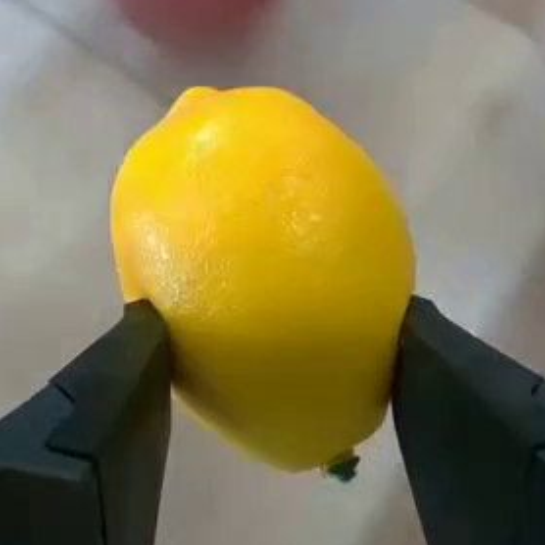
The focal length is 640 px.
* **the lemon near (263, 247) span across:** 2.3 inches
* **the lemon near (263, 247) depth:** 3.7 inches
